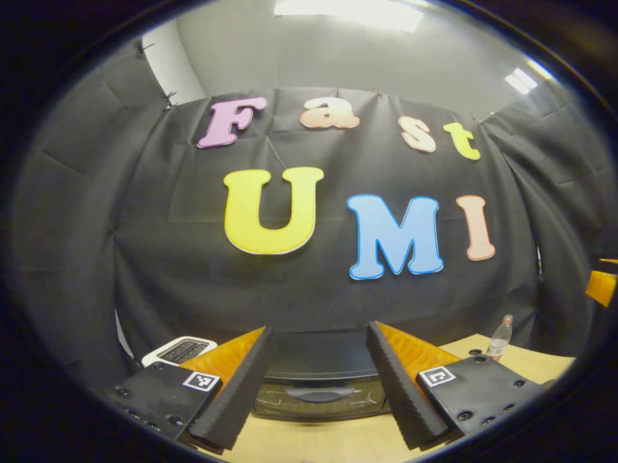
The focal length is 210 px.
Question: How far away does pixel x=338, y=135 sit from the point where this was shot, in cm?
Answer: 77.6 cm

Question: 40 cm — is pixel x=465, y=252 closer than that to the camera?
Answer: nope

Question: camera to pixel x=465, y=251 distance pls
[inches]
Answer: 25.9 in

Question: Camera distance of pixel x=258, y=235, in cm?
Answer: 64.0 cm

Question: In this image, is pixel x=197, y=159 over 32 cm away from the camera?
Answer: yep

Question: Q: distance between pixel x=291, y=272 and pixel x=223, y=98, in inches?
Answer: 44.4 in

